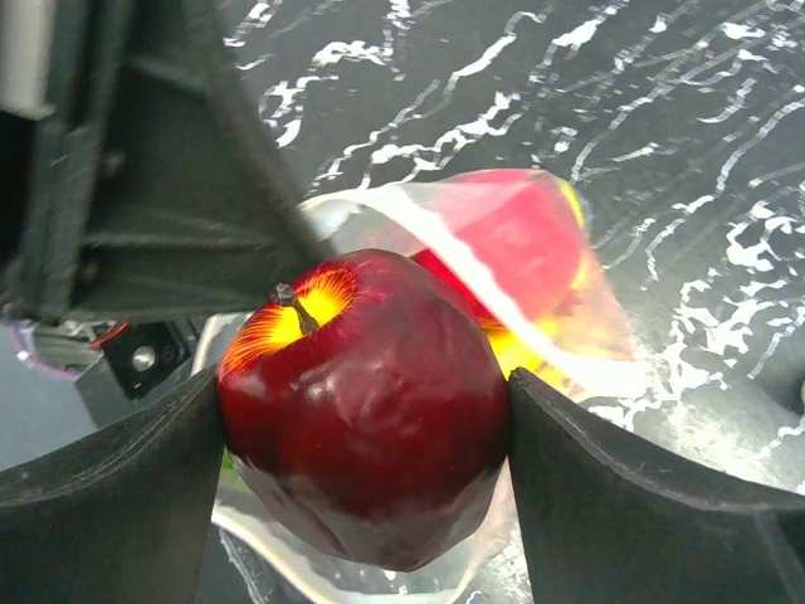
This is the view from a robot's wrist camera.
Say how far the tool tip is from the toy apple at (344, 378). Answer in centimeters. 4.0
